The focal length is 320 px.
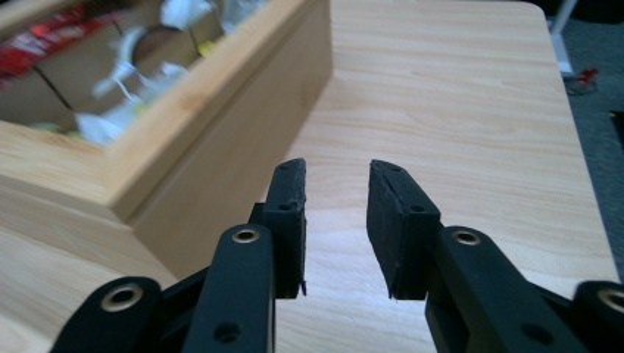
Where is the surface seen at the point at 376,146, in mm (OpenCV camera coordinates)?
(47, -22, 233)

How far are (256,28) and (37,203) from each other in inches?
5.37

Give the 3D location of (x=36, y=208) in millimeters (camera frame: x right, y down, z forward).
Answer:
(-121, 14, 139)

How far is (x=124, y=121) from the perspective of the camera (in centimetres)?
15.4

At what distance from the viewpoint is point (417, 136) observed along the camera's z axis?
9.32 inches

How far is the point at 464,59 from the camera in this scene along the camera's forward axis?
0.299m

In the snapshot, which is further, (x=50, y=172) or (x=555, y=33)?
(x=555, y=33)

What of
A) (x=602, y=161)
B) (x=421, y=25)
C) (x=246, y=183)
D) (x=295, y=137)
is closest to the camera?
(x=246, y=183)

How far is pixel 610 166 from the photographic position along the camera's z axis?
104.9 cm

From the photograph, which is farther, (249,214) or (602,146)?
(602,146)

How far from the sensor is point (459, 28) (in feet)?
1.109

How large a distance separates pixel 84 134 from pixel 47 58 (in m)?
0.104

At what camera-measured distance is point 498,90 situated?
0.263m

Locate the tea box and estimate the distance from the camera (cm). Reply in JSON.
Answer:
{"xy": [221, 138], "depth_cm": 15.5}

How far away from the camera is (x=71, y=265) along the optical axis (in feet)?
0.627

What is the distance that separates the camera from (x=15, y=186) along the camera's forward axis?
124mm

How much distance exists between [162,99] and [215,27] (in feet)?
0.443

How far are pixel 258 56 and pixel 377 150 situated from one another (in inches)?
4.21
